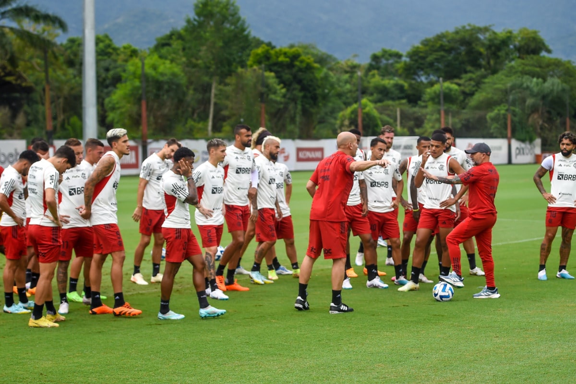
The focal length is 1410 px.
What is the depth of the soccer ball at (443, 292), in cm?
1832.8
